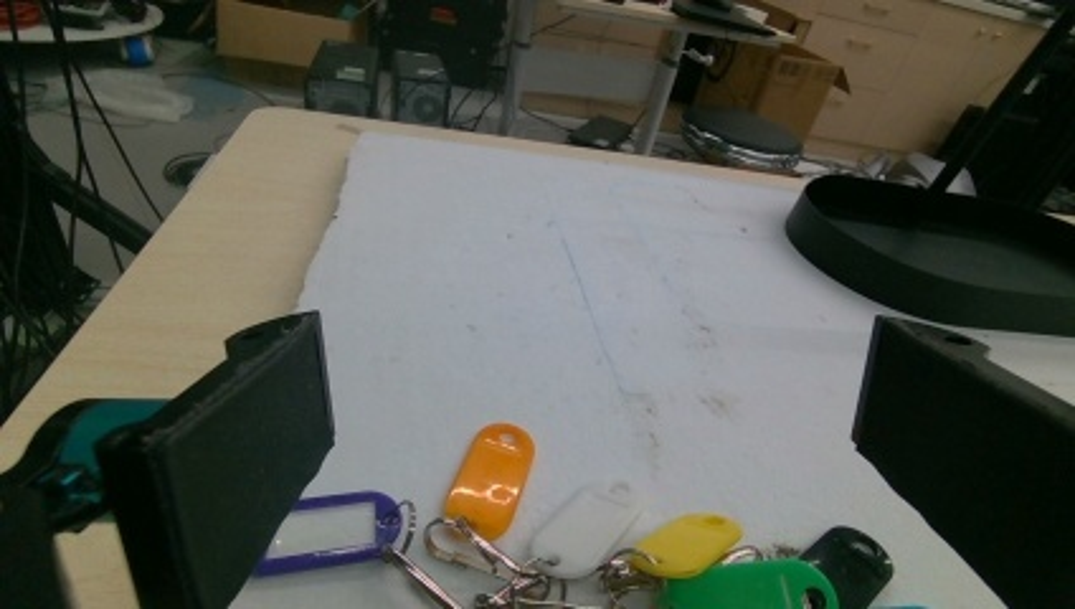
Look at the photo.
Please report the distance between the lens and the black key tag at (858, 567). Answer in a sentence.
The camera sees the black key tag at (858, 567) at a depth of 176 millimeters.
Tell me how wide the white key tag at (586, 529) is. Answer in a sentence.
The true width of the white key tag at (586, 529) is 21 millimeters.
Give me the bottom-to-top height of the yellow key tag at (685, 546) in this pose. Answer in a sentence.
The yellow key tag at (685, 546) stands 21 millimeters high.
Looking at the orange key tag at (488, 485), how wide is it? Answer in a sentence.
A grasp on the orange key tag at (488, 485) requires a jaw opening of about 22 millimeters.
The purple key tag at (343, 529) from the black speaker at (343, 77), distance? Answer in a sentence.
The Euclidean distance from the purple key tag at (343, 529) to the black speaker at (343, 77) measures 1450 millimeters.
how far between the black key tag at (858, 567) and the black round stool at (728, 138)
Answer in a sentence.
The vector from the black key tag at (858, 567) to the black round stool at (728, 138) has a length of 1267 millimeters.
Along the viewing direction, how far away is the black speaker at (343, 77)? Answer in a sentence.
Seen from the camera, the black speaker at (343, 77) lies at a depth of 1388 millimeters.
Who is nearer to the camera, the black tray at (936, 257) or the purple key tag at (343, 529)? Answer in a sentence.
Checking the black tray at (936, 257) against the purple key tag at (343, 529), the one with less depth is the purple key tag.
